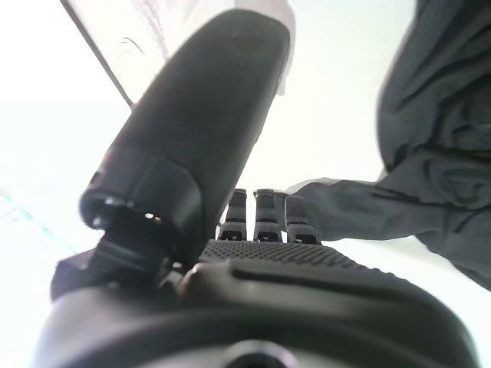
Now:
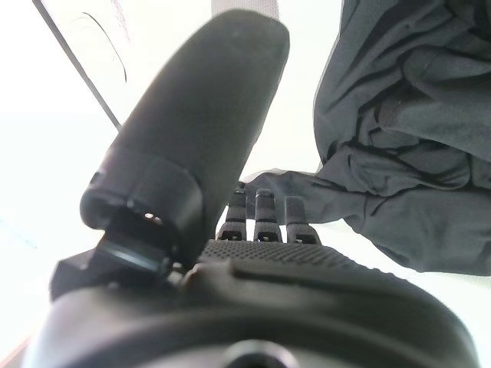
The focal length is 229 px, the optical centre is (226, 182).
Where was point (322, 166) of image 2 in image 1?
[386, 174]
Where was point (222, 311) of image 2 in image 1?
on the gripper
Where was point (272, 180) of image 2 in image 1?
[321, 191]
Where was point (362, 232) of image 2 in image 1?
[440, 252]
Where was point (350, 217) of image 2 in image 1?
[424, 234]
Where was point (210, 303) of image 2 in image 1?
on the gripper
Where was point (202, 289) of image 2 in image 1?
on the gripper
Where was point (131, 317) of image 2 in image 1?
on the gripper
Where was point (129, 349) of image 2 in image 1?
on the gripper
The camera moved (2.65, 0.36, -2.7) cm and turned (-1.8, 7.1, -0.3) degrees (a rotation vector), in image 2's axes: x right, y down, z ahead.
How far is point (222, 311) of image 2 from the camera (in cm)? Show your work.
Match in image 1: it moves with the camera, so can't triangulate
Estimated depth ≈ 4.4 cm
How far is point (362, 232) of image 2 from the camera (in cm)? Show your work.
Match in image 1: (440, 252)
Lens distortion: small
Corrected for the turn = (440, 252) rotated by (1.8, -7.1, 0.3) degrees = (390, 239)
Parallax in x = 390 − 362 = 28 px
Pixels from centre = 390 − 226 = 164 px
Depth = (focal length × move right − pixels from centre × move ahead) / parallax = (229 × 2.65 − 164 × (-2.7)) / 28 = (606.85 − (-442.8)) / 28 = 1049.65 / 28 = 37.5 cm
